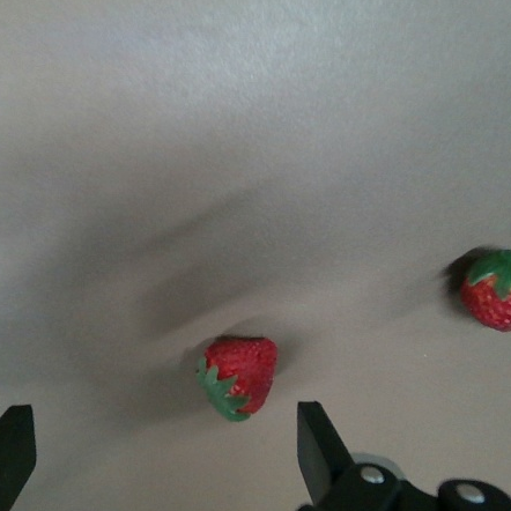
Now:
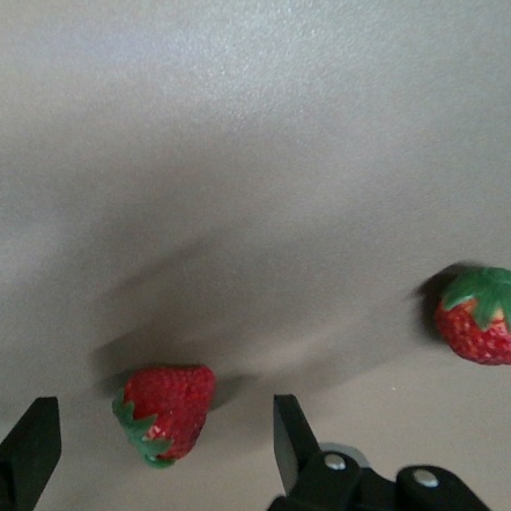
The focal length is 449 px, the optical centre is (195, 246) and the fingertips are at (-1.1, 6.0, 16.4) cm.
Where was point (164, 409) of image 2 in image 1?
[242, 372]
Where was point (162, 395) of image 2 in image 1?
[239, 361]
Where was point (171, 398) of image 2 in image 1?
[246, 363]
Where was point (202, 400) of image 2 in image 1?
[270, 365]
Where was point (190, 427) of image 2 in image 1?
[263, 386]
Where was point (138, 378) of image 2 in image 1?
[217, 347]
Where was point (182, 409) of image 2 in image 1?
[256, 372]
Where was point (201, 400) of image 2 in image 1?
[269, 365]
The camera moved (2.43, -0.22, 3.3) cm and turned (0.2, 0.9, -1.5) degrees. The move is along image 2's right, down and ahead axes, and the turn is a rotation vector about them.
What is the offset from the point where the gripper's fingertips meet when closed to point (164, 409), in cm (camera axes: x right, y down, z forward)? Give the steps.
Match in image 1: (242, 372)
Lens distortion: small
Corrected for the turn = (242, 372) rotated by (-0.2, -0.9, 1.5) degrees = (232, 375)
Disparity in x = 232 − 164 = 68 px
Pixels from centre = 232 − 195 = 37 px
Depth = (focal length × move right − pixels from centre × move ahead) / disparity = (449 × 2.43 − 37 × 3.3) / 68 = (1091.07 − 122.1) / 68 = 968.97 / 68 = 14.2 cm
Right of the camera = (x − centre x) × depth / focal length = (164 − 195) × 14.2 / 449 = -1.0 cm
Down from the camera = (y − centre y) × depth / focal length = (409 − 246) × 14.2 / 449 = 5.2 cm
From the fingertips = (right, down, depth) − fingertips = (-1.0, 5.2, 14.2) − (-1.1, 6.0, 16.4) = (0.1, -0.8, -2.2) cm
Between the fingers? maybe
